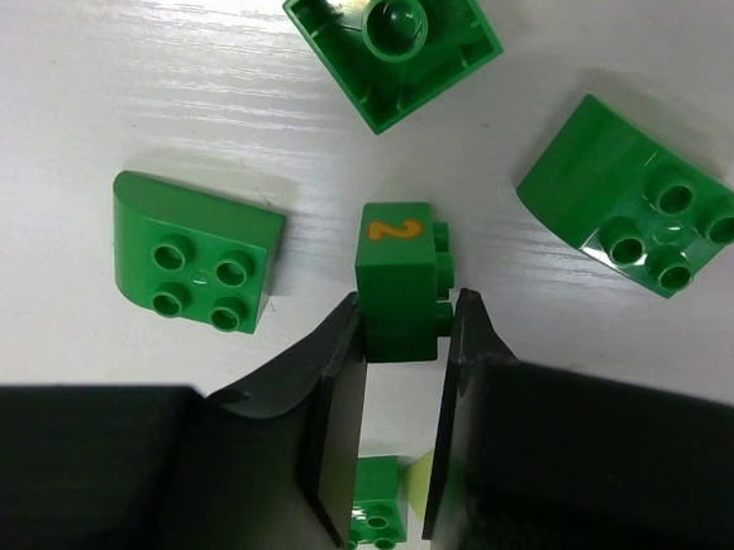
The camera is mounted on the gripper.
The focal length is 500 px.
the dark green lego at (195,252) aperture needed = 4.3 cm
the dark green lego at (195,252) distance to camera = 12.9 cm
